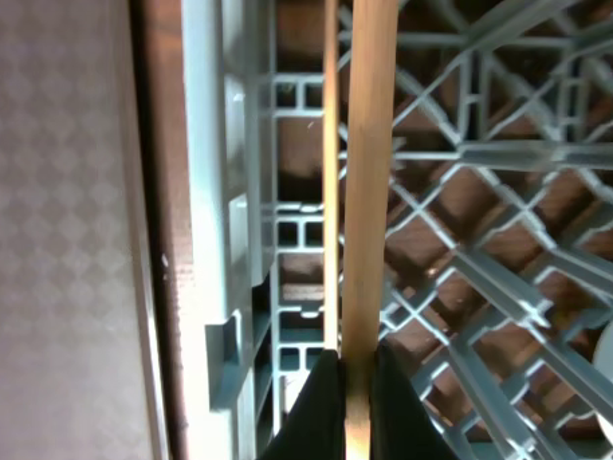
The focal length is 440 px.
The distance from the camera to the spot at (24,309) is 24.7 centimetres.
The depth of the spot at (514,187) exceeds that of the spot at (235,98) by 5.7 centimetres.
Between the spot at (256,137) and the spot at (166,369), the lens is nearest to the spot at (256,137).
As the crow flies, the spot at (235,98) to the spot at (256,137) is 2.1 centimetres.
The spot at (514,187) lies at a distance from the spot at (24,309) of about 26.6 centimetres.
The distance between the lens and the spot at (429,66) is 20.5 centimetres.
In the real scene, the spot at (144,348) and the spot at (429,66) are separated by 21.1 centimetres, point to point.
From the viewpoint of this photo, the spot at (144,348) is 24.7 centimetres away.
